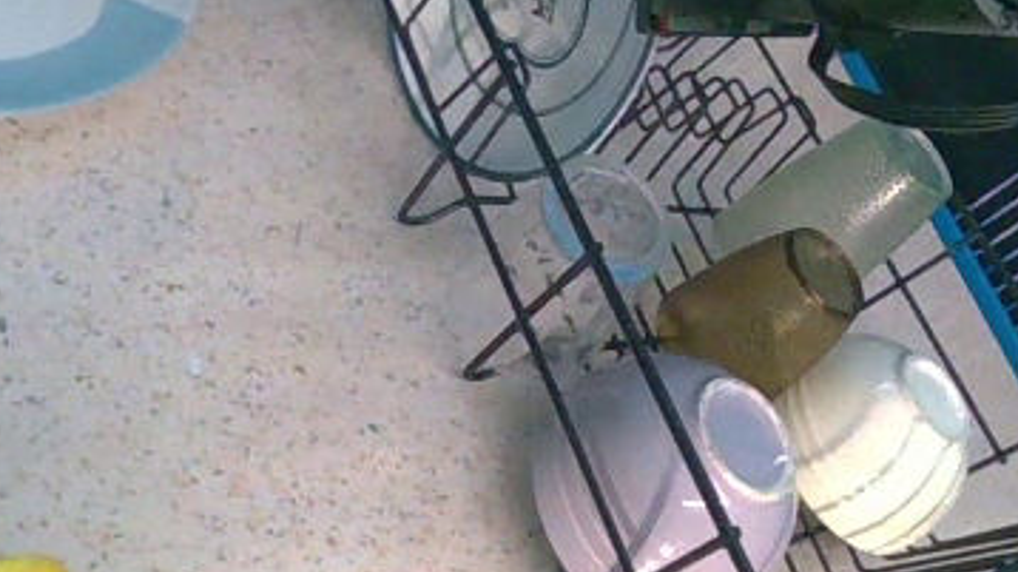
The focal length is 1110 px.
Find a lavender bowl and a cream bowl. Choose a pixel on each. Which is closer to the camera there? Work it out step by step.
Lavender bowl: at (658, 507), depth ≈ 40.5 cm
Cream bowl: at (871, 442), depth ≈ 52.3 cm
Comparison: 40.5 < 52.3
Closer: lavender bowl
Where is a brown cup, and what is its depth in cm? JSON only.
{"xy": [754, 314], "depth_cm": 50.6}
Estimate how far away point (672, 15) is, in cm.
35.5
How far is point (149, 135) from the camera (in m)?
0.442
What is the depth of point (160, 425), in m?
0.374
